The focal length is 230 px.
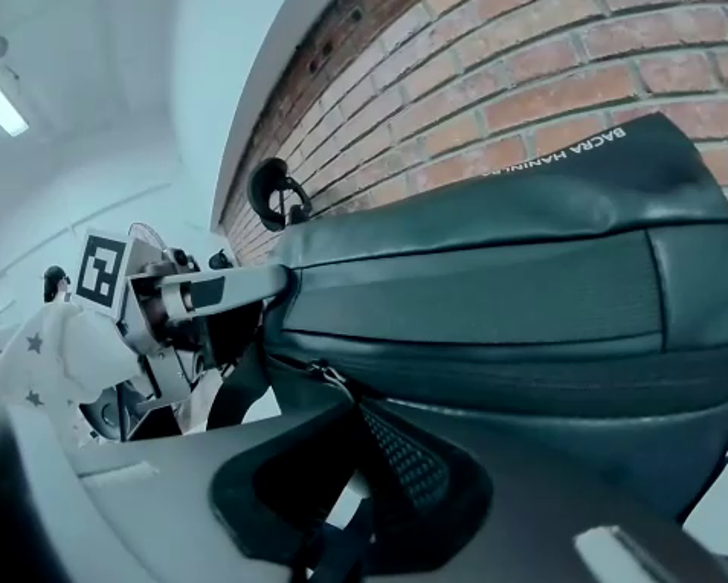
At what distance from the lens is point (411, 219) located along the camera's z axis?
0.13 meters

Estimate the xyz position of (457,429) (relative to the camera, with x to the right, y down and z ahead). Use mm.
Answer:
(33, 49, 71)

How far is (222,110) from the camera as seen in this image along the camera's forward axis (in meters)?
0.65

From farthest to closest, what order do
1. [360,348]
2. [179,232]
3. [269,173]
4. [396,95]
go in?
1. [179,232]
2. [269,173]
3. [396,95]
4. [360,348]

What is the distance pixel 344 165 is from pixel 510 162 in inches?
16.21

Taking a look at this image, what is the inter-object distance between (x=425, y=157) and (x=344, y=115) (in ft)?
0.83

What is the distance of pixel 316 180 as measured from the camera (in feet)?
2.23

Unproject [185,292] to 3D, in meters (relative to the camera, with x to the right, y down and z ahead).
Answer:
(-0.140, 0.001, 0.153)

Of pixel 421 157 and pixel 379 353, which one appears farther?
pixel 421 157

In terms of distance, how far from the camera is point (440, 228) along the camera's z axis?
117 mm

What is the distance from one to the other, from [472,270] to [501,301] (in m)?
0.02

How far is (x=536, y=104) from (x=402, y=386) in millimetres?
402

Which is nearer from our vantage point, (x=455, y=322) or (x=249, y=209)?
(x=455, y=322)

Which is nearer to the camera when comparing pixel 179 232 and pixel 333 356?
pixel 333 356

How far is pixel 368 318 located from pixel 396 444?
67 millimetres

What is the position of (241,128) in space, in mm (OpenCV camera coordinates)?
(-465, -620, 707)

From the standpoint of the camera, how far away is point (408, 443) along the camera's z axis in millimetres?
72

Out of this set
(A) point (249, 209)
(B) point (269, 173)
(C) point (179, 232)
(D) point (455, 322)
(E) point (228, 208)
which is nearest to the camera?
(D) point (455, 322)

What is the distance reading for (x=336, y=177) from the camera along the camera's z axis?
0.61m

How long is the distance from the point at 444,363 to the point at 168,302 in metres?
0.20

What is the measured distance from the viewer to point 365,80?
15.43 inches

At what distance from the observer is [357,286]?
0.14 meters

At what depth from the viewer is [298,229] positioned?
0.20 meters
